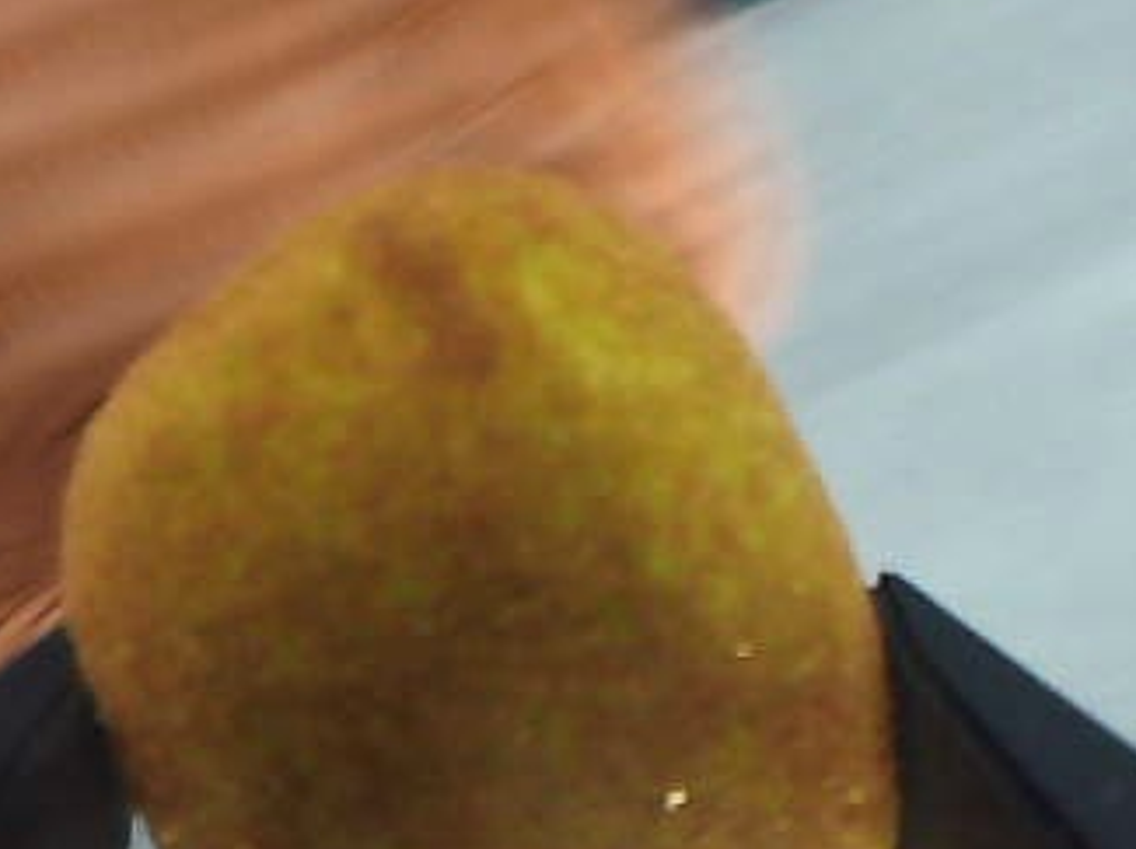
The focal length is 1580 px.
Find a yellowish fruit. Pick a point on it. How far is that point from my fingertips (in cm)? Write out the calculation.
Where the fingertips would meet: pixel (525, 628), depth ≈ 12.3 cm
Yellowish fruit: pixel (487, 634), depth ≈ 10.1 cm
Forward = object depth − fingertip depth = 10.1 − 12.3 = -2.2 cm
Right of the fingertips ≈ -0.3 cm
Down from the fingertips ≈ -0.5 cm
Total distance = √(forward² + right² + down²) = √((-2.2)² + (-0.3)² + (-0.5)²) = 2.3 cm
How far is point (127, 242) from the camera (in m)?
0.328
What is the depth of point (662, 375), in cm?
10.7
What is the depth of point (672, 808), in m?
0.104
